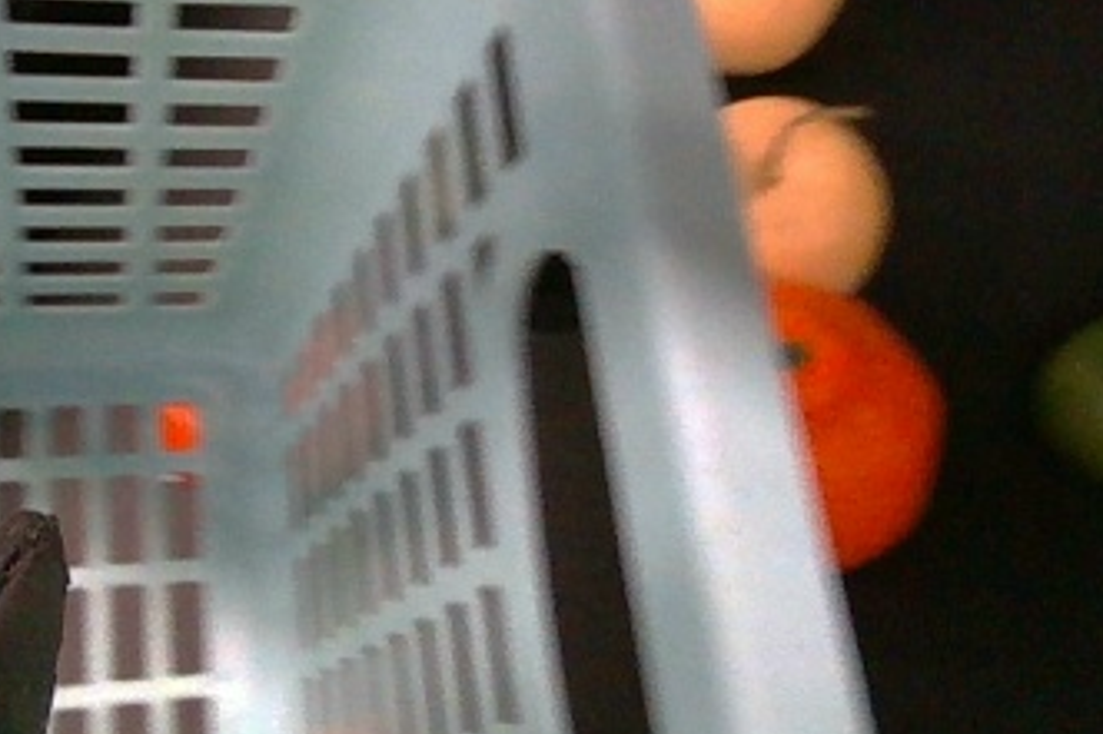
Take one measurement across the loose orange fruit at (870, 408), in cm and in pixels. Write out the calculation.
Physical size ≈ 7.9 cm
Opposite edges: (842, 294), (902, 539)
Size in the image = √((902 - 842)² + (539 - 294)²) = 252 px
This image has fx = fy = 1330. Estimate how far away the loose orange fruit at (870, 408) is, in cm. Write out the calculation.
Depth = focal length × physical size / size in the image = 1330 × 7.9 / 252 = 41.7 cm
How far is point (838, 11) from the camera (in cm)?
58.7
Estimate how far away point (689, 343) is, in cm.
16.7
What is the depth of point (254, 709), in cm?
31.6
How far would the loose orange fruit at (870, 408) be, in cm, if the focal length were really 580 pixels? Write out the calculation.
Depth = focal length × physical size / size in the image = 580 × 7.9 / 252 = 18.2 cm
